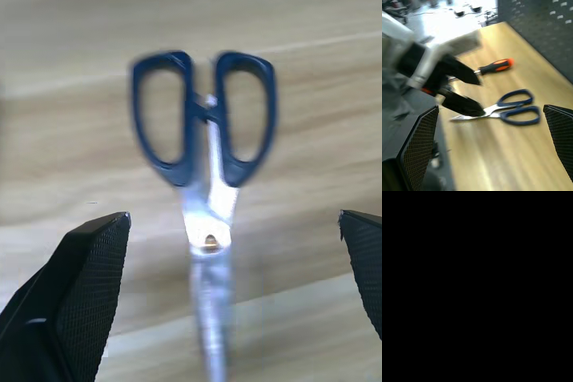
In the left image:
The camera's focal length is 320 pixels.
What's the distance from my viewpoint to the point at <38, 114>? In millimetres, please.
I'd estimate 185 mm.
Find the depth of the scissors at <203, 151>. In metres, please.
The camera is 0.179 m from the scissors at <203, 151>.
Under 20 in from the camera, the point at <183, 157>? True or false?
true
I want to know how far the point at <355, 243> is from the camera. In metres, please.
Maybe 0.092 m.
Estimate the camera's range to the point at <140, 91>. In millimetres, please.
About 189 mm from the camera.
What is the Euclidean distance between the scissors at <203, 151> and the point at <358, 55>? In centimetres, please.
Just about 12.3 cm.
